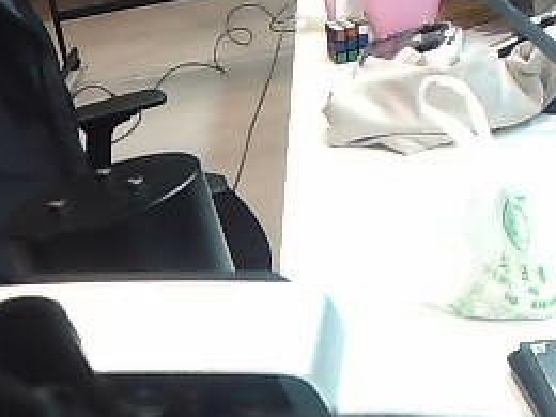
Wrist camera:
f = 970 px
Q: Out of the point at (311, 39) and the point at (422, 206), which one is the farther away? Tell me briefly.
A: Looks like the point at (311, 39).
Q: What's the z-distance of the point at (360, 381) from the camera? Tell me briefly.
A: About 2.8 ft.
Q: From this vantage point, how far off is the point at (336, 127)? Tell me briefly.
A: Approximately 4.5 ft.
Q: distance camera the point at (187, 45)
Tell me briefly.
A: The camera is 15.1 ft from the point at (187, 45).
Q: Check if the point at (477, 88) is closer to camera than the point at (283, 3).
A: Yes
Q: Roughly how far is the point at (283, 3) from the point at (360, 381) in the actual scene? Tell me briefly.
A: 13.9 ft or so.
